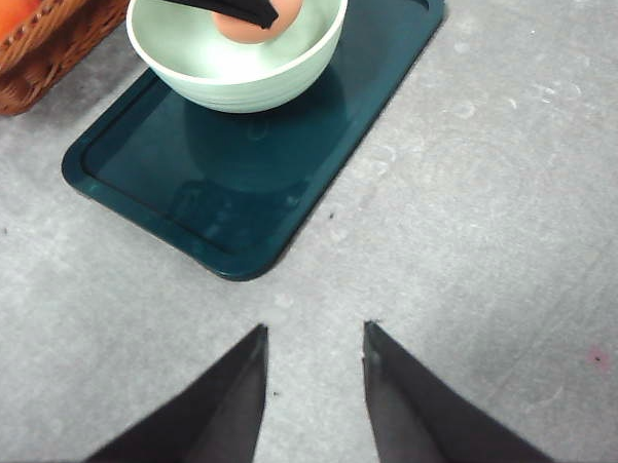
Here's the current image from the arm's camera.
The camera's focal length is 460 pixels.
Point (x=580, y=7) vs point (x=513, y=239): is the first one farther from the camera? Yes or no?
yes
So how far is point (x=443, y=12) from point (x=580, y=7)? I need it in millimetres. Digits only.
100
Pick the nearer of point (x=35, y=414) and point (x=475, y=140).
point (x=35, y=414)
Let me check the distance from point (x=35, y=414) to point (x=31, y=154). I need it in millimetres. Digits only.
174
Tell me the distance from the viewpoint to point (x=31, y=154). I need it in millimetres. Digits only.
322
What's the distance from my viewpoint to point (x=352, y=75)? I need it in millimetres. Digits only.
325
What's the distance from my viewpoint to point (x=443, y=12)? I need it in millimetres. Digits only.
350
